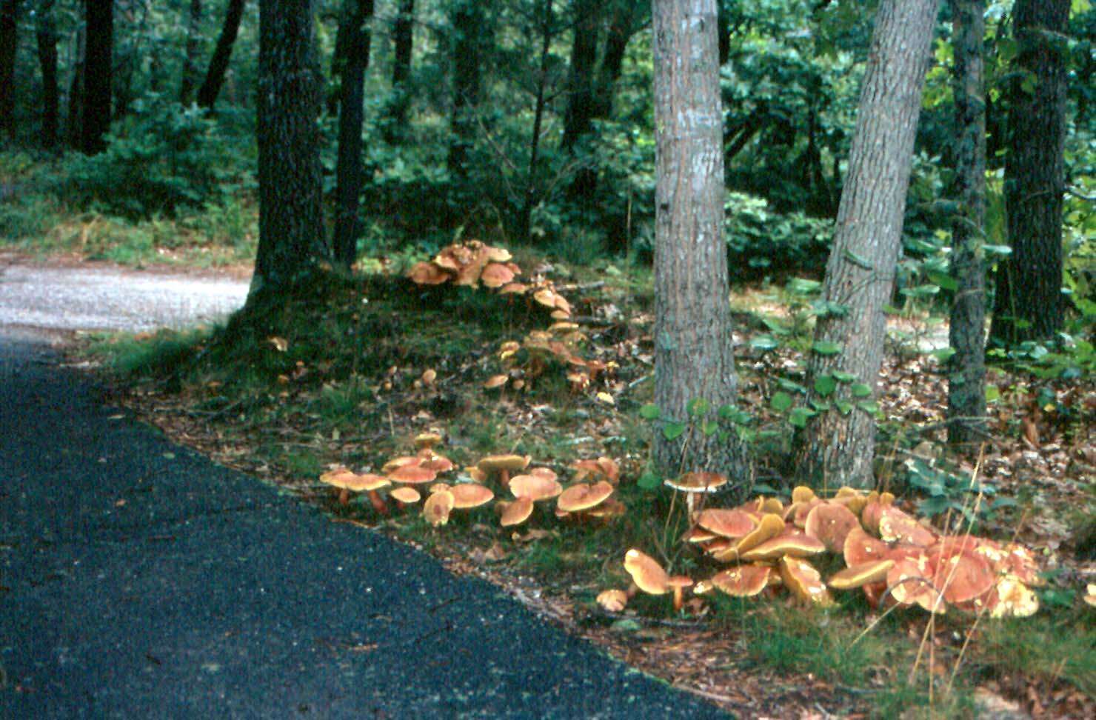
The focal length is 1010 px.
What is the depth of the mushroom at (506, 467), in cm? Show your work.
Edge pixels: (475, 467), (530, 462)
True size ≈ 29.1 cm
Apparent size = √((530 − 475)² + (467 − 462)²) = 55 px
Depth = focal length × true size ÷ apparent size = 1010 × 29.1 ÷ 55 = 534.4 cm
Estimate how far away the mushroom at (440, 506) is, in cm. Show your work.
Edge pixels: (439, 490), (439, 526)
True size ≈ 18.7 cm
Apparent size = 526 − 490 = 36 px
Depth = focal length × true size ÷ apparent size = 1010 × 18.7 ÷ 36 = 524.6 cm
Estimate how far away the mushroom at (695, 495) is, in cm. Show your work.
Edge pixels: (686, 508), (727, 478)
True size ≈ 23.6 cm
Apparent size = √((727 − 686)² + (508 − 478)²) = 51 px
Depth = focal length × true size ÷ apparent size = 1010 × 23.6 ÷ 51 = 467.4 cm
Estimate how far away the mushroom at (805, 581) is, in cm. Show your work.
Edge pixels: (781, 557), (828, 606)
True size ≈ 27.2 cm
Apparent size = √((828 − 781)² + (606 − 557)²) = 68 px
Depth = focal length × true size ÷ apparent size = 1010 × 27.2 ÷ 68 = 404.0 cm
